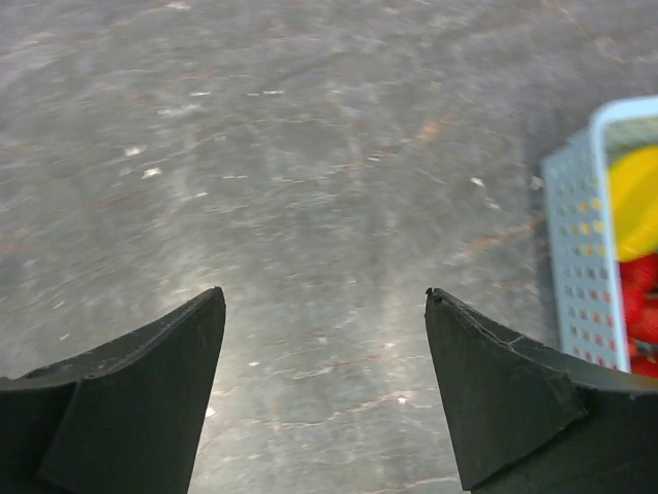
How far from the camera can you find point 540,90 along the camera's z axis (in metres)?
0.322

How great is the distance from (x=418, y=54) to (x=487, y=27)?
6.0 cm

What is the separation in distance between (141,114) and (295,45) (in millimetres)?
141

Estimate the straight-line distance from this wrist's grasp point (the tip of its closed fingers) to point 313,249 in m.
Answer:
0.177

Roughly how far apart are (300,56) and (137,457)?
32.0 cm

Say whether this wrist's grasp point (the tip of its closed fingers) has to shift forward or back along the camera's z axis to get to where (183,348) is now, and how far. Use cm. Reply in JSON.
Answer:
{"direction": "back", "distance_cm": 4.3}

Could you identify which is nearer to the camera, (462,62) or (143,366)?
(143,366)

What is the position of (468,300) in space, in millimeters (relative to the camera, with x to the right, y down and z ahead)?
(111, 41, 320)

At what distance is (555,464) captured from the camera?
0.068 metres

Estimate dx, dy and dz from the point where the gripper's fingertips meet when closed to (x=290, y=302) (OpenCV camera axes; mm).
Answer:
(-29, 26, 175)

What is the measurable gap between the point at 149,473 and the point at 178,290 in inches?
10.08

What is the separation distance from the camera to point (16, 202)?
33.4 centimetres

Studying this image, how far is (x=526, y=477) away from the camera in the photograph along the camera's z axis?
3.05 inches

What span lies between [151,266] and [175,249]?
0.079ft

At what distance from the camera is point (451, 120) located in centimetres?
32.4

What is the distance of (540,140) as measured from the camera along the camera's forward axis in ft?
1.054

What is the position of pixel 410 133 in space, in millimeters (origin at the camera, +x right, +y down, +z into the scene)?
(66, -93, 325)

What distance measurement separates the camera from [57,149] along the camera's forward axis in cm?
33.4

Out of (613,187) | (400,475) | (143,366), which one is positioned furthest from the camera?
(400,475)

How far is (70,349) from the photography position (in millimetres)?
330

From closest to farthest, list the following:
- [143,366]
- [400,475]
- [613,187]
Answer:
[143,366]
[613,187]
[400,475]

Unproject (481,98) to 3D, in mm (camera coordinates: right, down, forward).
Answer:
(124, -122, 324)

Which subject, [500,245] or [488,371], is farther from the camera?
[500,245]

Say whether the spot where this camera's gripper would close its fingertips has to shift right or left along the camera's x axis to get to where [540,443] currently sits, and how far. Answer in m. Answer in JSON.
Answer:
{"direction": "right", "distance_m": 0.039}

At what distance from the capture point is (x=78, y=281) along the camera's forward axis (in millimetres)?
331

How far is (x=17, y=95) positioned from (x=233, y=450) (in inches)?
13.69

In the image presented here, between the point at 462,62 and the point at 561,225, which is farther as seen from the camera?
the point at 462,62
